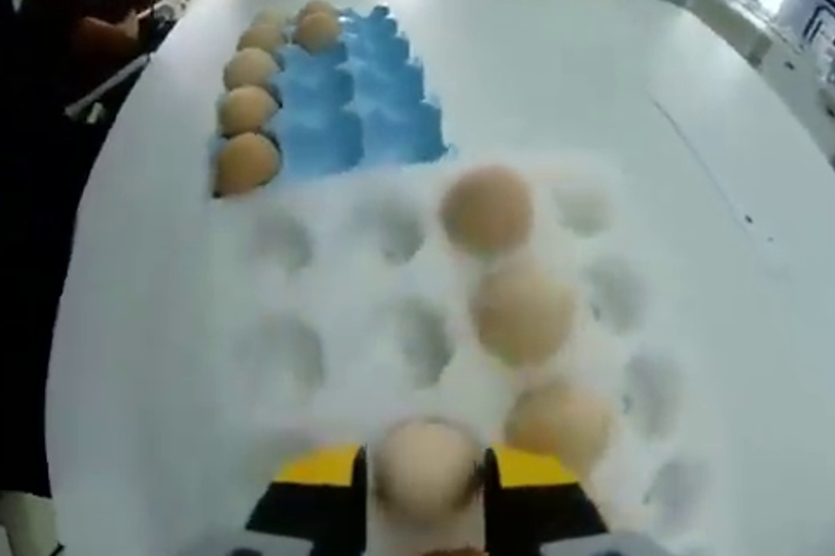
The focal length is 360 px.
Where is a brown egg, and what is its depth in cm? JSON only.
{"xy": [250, 160], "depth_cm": 16.5}
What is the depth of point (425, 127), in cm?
20.3
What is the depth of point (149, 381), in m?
0.15
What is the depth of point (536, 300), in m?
0.14
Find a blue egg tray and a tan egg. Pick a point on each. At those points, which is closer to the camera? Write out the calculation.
Blue egg tray: at (357, 111), depth ≈ 19.3 cm
Tan egg: at (522, 310), depth ≈ 13.8 cm
Compare the depths: 13.8 < 19.3
Closer: tan egg
